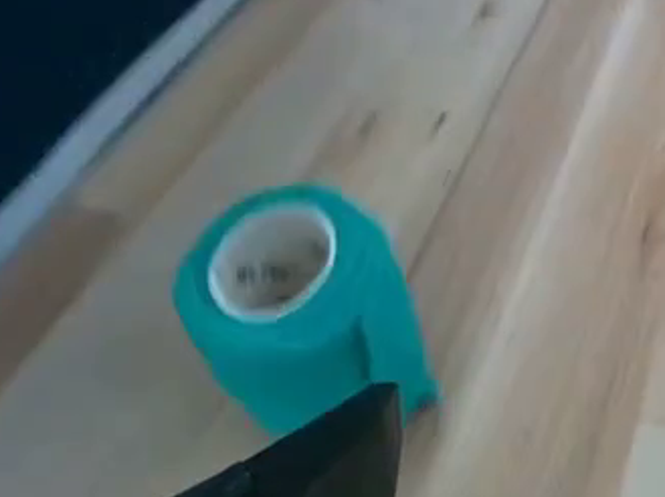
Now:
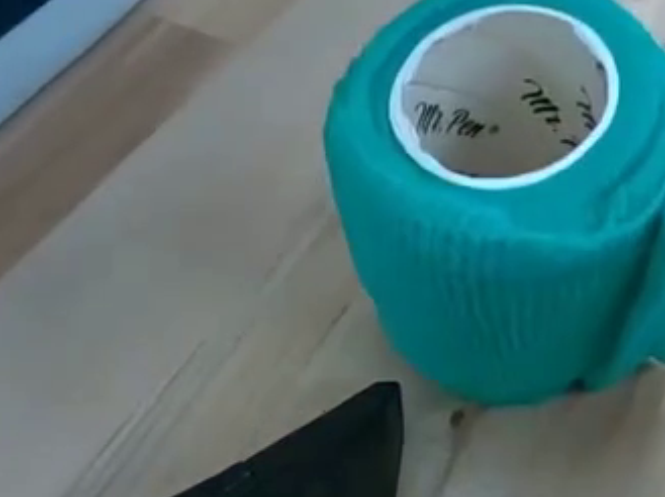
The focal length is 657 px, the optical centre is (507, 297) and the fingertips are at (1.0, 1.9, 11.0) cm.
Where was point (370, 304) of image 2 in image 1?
[238, 401]
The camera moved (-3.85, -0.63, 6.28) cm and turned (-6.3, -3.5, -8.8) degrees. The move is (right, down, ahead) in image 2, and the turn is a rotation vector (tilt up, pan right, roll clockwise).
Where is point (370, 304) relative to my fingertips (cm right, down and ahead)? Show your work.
Same point in image 1: (238, 401)
Lens distortion: small
Without the rotation = (238, 401) rotated by (6.3, 3.5, 8.8) degrees = (279, 289)
Parallax in x = 279 − 370 = -91 px
Pixels from centre = 279 − 507 = -228 px
Depth = (focal length × move right − pixels from centre × move ahead) / parallax = (657 × (-3.85) − (-228) × 6.28) / (-91) = (-2529.45 − (-1431.84)) / (-91) = -1097.61 / (-91) = 12.1 cm
Right of the camera = (x − centre x) × depth / focal length = (370 − 507) × 12.1 / 657 = -2.5 cm
Down from the camera = (y − centre y) × depth / focal length = (304 − 297) × 12.1 / 657 = 0.1 cm
Offset = (right, down, depth) − fingertips = (-2.5, 0.1, 12.1) − (1.0, 1.9, 11.0) = (-3.5, -1.8, 1.1) cm
If I closed now, would that point be between the fingertips? no
